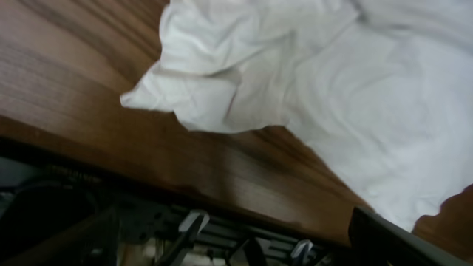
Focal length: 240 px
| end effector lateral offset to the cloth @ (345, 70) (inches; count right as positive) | 4.8 |
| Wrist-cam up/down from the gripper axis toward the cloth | up |
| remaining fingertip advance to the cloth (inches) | 8.0 |
